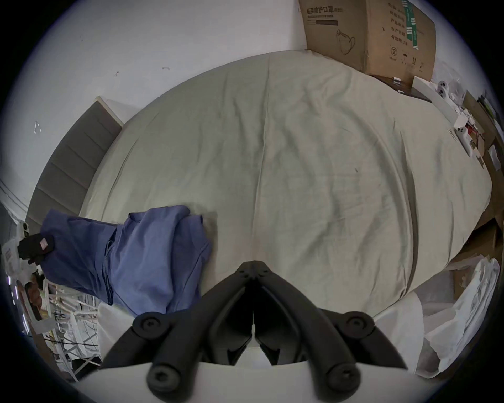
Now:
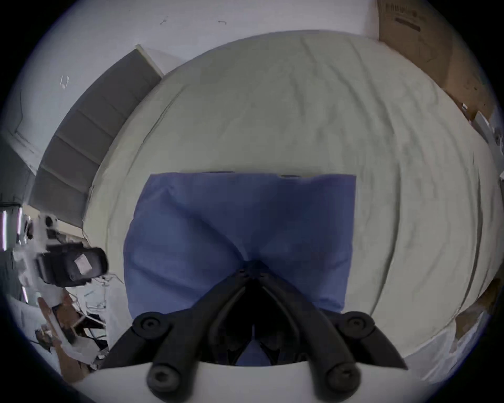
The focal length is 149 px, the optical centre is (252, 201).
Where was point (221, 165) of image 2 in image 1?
[152, 205]
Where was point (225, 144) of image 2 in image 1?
[155, 190]
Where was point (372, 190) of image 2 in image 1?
[234, 199]
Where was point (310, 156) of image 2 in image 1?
[196, 188]
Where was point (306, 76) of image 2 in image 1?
[211, 120]
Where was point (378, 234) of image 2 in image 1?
[238, 229]
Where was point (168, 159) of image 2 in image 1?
[125, 205]
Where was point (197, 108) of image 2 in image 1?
[142, 163]
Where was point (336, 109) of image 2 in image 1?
[221, 145]
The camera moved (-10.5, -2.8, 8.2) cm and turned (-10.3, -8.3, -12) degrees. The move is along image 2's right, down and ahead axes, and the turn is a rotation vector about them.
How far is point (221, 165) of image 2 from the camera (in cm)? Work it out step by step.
In image 1: (152, 205)
Lens distortion: too large to triangulate
Estimated depth: about 17.6 cm
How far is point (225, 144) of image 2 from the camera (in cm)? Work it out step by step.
In image 1: (155, 190)
Lens distortion: too large to triangulate
Estimated depth: about 18.6 cm
